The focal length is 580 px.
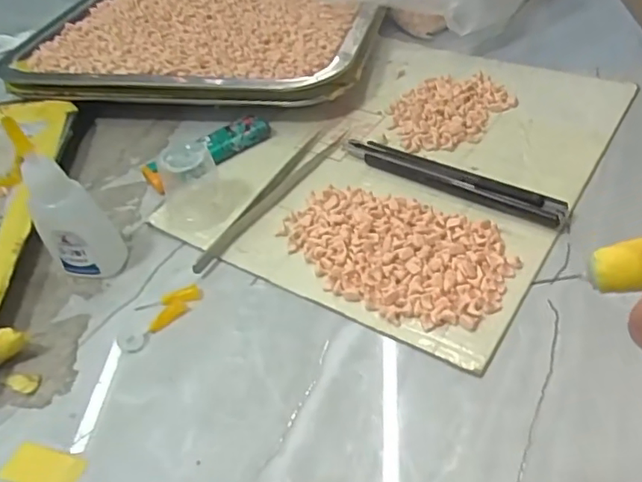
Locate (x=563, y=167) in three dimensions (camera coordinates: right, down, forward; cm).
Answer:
(13.6, -4.1, 31.2)

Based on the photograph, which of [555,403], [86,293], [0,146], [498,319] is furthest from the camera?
[0,146]

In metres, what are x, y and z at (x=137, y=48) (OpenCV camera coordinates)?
(-0.130, -0.138, 0.425)

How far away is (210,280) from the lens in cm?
29.3

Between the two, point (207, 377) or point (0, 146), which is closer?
point (207, 377)

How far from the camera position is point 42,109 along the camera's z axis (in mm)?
408

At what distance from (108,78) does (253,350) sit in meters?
0.239

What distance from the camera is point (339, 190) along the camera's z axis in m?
0.313

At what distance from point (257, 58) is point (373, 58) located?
8.6 centimetres

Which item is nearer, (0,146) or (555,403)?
(555,403)

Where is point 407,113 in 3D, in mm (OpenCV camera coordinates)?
(55, -80, 358)

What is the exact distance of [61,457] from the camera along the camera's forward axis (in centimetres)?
23.5

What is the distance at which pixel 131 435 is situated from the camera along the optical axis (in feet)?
0.780

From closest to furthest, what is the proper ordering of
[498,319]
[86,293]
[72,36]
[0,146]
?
[498,319] < [86,293] < [0,146] < [72,36]

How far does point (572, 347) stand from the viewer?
234 millimetres

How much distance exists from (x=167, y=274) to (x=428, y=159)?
15.7 cm

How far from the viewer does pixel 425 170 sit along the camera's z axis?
1.033ft

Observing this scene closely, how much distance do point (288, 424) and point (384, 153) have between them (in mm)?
169

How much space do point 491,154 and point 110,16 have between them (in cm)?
33.2

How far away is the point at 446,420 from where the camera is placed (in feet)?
0.722

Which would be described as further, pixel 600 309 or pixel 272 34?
pixel 272 34

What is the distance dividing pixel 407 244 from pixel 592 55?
236 millimetres

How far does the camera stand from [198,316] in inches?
10.93
